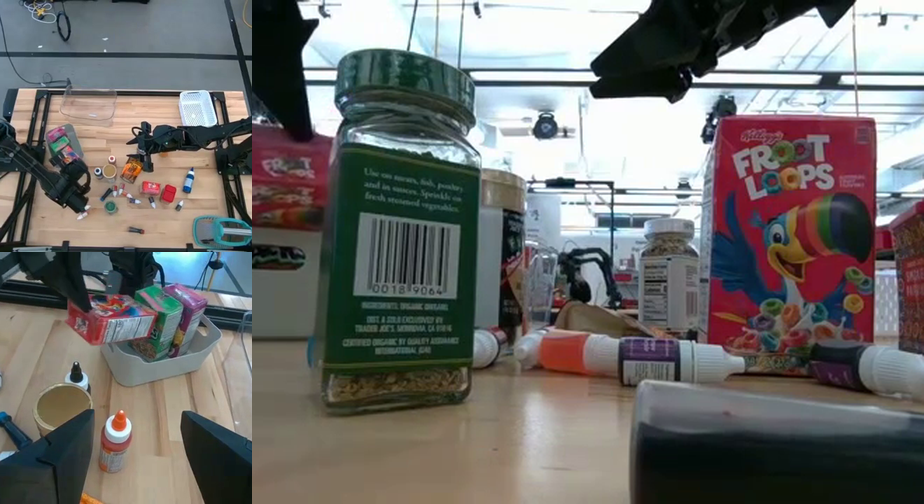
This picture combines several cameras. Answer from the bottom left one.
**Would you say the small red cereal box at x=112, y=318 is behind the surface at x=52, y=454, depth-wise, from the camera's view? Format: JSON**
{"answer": true}

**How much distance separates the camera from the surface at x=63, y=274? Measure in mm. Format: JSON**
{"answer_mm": 247}

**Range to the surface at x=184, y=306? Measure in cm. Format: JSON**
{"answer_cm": 36.8}

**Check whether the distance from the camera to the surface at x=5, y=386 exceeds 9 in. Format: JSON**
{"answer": true}

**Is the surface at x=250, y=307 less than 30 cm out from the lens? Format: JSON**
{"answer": false}

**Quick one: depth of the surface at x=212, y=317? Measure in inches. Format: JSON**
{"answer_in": 22.4}

